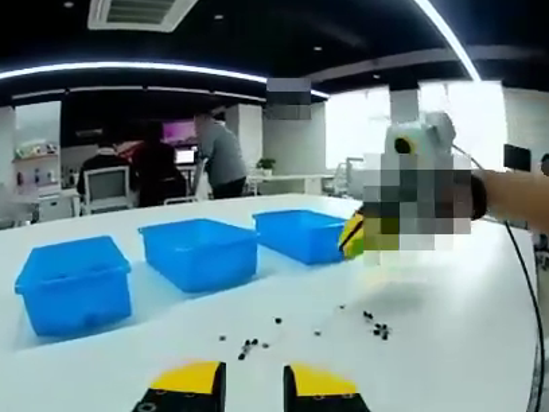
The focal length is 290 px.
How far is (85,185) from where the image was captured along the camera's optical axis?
2.17 meters

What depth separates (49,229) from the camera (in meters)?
0.66

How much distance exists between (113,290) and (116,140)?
4.84 m

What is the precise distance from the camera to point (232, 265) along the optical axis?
1.113 feet

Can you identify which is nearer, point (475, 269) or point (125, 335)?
point (125, 335)

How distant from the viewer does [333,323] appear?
9.63 inches

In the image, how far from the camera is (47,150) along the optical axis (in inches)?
112.23

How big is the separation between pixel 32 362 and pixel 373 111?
5.23 meters

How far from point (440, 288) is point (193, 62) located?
13.809 ft

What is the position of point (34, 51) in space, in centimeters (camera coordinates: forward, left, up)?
(201.1, 265.9, 192.1)

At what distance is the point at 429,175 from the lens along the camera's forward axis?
0.896ft

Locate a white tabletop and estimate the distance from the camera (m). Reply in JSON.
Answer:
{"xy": [443, 346], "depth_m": 0.191}

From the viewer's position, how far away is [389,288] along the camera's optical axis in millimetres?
319

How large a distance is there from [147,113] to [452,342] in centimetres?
525.9

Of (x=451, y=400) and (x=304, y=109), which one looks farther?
(x=304, y=109)

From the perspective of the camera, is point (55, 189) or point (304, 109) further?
point (304, 109)

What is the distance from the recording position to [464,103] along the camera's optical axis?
3.58 m

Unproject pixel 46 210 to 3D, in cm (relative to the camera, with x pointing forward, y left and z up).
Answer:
(234.3, 245.0, 2.0)
